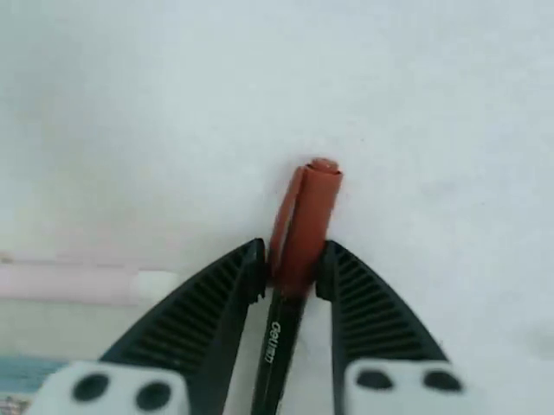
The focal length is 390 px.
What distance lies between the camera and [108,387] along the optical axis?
76mm

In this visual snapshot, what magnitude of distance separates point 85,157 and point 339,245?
8.0 cm

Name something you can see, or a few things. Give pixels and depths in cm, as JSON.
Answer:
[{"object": "red-brown cap", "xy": [303, 215], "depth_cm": 11.4}]

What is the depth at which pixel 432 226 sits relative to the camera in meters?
0.116

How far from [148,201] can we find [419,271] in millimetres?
86

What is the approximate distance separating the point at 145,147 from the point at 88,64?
1.03 inches

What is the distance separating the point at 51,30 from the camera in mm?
105

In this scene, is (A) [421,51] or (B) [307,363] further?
(B) [307,363]

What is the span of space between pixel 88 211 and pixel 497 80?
0.123m

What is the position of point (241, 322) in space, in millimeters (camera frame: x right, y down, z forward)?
(-13, 34, 117)

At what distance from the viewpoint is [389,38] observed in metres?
0.101

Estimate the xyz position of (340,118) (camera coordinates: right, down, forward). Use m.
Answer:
(0.016, -0.025, 0.109)

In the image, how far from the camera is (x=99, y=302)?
5.28 inches

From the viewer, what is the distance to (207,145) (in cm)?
11.2

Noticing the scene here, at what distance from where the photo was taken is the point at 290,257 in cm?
11.9

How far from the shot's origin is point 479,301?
0.126m
